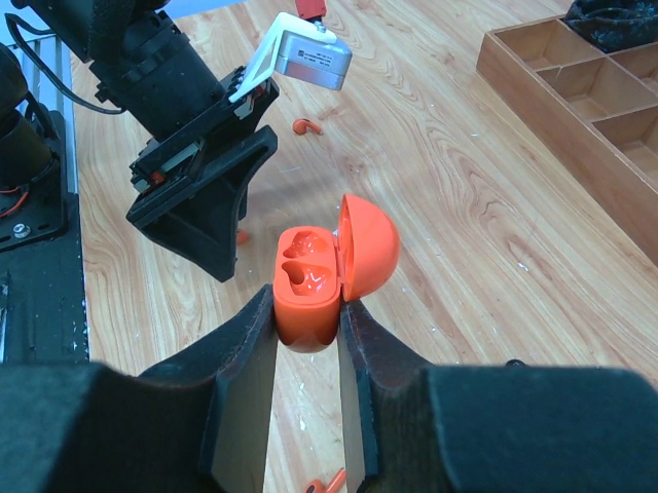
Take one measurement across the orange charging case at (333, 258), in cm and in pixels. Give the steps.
True size ≈ 4.6 cm
Endpoints: (276, 322), (378, 208)
Apparent size = √((378 − 276)² + (322 − 208)²) = 153 px
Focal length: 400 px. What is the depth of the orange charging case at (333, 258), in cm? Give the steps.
Distance = focal length × true size / apparent size = 400 × 4.6 / 153 = 12.0 cm
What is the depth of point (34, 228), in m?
0.376
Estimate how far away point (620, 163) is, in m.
0.332
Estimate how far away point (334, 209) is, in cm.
38.0
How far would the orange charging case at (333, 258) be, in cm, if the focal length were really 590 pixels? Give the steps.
Distance = focal length × true size / apparent size = 590 × 4.6 / 153 = 17.7 cm
